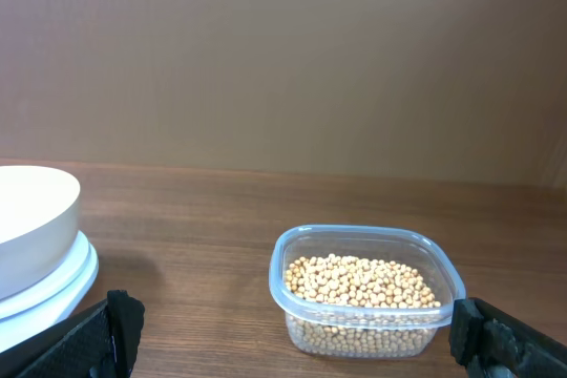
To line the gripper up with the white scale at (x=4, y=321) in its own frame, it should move 23.8 centimeters left and 14.1 centimeters down.
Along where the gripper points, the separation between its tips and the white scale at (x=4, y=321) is 13.1 centimeters.
